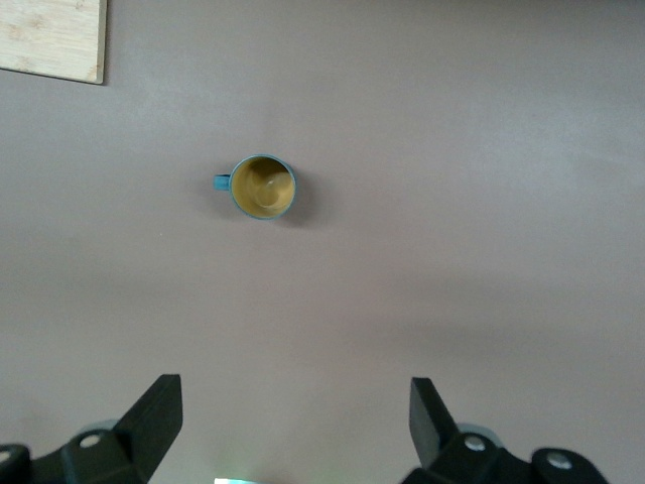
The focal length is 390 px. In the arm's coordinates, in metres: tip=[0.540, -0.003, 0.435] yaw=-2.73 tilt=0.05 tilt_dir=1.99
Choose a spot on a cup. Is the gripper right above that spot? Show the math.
Cup: pixel (263, 186)
Spot straight below the gripper: (315, 236)
Offset right in the image ~ -0.075 m
Offset up in the image ~ 0.076 m
Image right, in the arm's axes = (cos(yaw), sin(yaw)) = (cos(-2.73), sin(-2.73)) = (-0.916, -0.400)
Image up, in the arm's axes = (-sin(yaw), cos(yaw)) = (0.400, -0.916)
Move = offset right * image right + offset up * image up = -0.075 * (-0.916, -0.400) + 0.076 * (0.400, -0.916) = (0.099, -0.040) m
New position = tip + move = (0.540, -0.003) + (0.099, -0.040) = (0.639, -0.043) m
Length of the move = sqrt(0.099**2 + (-0.040)**2) = 0.107 m
Lined up (within 0.02 m)? 0.107 >= 0.02, so no
